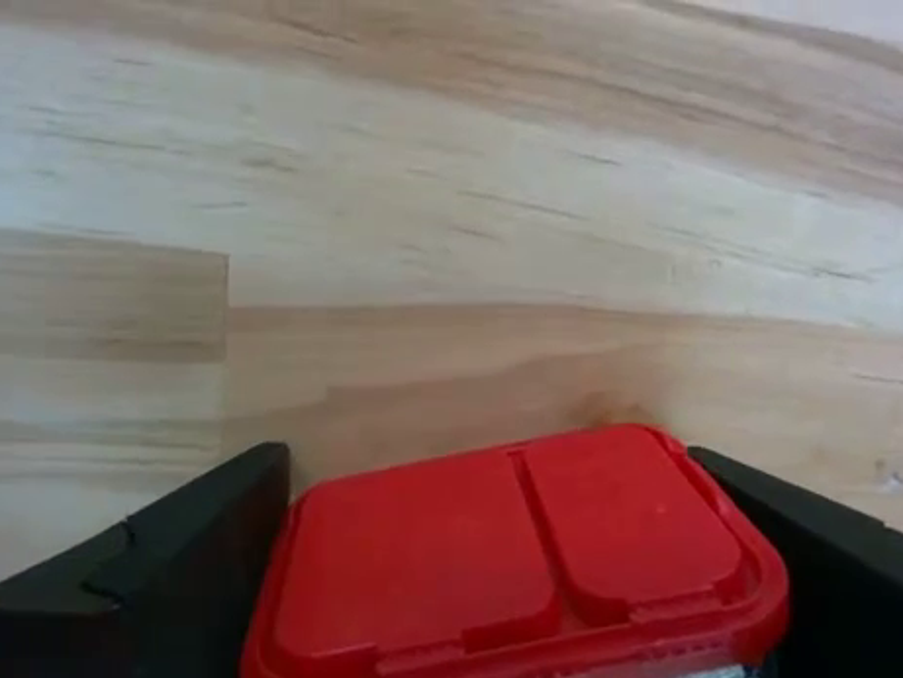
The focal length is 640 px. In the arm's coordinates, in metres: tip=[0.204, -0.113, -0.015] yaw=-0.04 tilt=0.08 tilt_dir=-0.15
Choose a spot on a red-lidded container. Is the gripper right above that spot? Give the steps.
Red-lidded container: pixel (518, 549)
Going straight down, the gripper lands at: (485, 469)
Offset right in the picture ≈ -0.001 m
Offset up in the picture ≈ 0.008 m, after correcting for the viewing angle (in raw pixels, the point is below the landing spot)
Picture right, in the arm's axes = (cos(yaw), sin(yaw)) = (cos(-0.04), sin(-0.04)) = (0.999, -0.040)
Picture up, in the arm's axes = (-sin(yaw), cos(yaw)) = (0.040, 0.999)
Move = offset right · picture right + offset up · picture up = -0.001 · (0.999, -0.040) + 0.008 · (0.040, 0.999) = (-0.001, 0.008) m
Goal = tip + move = (0.204, -0.113) + (-0.001, 0.008) = (0.203, -0.105) m
Length of the move = √((-0.001)² + 0.008²) = 0.008 m
Lined up (within 0.02 m)? 0.008 < 0.02, so yes
